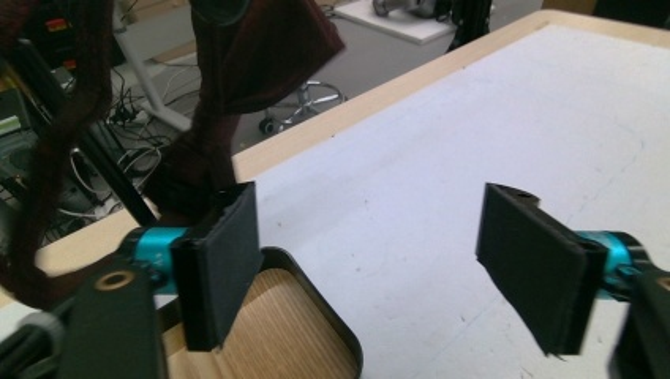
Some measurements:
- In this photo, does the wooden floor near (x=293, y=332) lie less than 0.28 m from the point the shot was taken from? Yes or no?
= yes
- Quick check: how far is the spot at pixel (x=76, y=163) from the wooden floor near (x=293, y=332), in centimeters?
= 135.5
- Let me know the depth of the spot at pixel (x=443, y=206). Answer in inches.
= 10.5
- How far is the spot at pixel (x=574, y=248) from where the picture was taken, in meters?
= 0.072
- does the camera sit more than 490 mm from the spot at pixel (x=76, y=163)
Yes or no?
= yes
